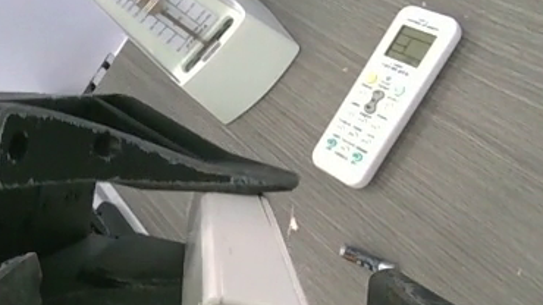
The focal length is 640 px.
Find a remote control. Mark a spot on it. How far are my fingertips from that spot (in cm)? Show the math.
Where the fingertips would meet: at (200, 278), depth ≈ 14.9 cm
Remote control: at (414, 49), depth ≈ 43.5 cm
Forward = object depth − fingertip depth = 43.5 − 14.9 = 28.6 cm
Right of the fingertips ≈ 14.1 cm
Down from the fingertips ≈ -12.5 cm
Straight-line distance = √(forward² + right² + down²) = √(28.6² + 14.1² + (-12.5)²) = 34.2 cm
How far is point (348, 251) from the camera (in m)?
0.440
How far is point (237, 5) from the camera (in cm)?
49.1
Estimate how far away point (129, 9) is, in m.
0.461
